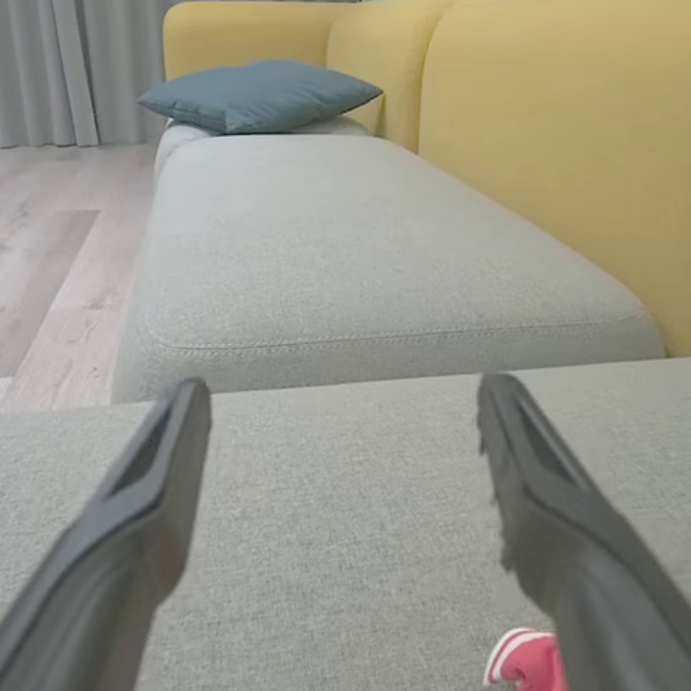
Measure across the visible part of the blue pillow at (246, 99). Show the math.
Real span ≈ 60.4 cm
Edge pixels: (148, 109), (376, 86)
Span in pixels = √((376 - 148)² + (109 - 86)²) = 229 px
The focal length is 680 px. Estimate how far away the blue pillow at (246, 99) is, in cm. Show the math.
Depth = focal length · real span / span in pixels = 680 · 60.4 / 229 = 179.4 cm
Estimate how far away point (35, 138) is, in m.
3.49
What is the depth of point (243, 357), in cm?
62.3
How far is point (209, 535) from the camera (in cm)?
32.1
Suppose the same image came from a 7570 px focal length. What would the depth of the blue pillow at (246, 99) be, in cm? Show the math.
Depth = focal length · real span / span in pixels = 7570 · 60.4 / 229 = 1996.6 cm
